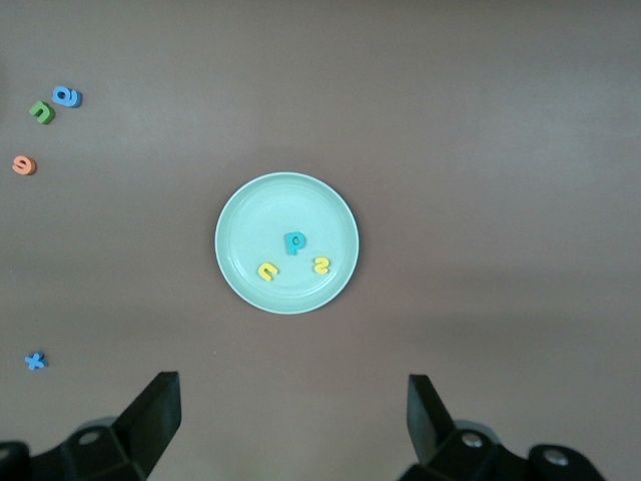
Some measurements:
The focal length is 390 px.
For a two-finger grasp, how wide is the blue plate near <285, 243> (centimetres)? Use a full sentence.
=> The real width of the blue plate near <285, 243> is roughly 19.8 centimetres.
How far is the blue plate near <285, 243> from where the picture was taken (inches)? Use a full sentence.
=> Looking through the camera, the blue plate near <285, 243> is about 21.8 inches away.
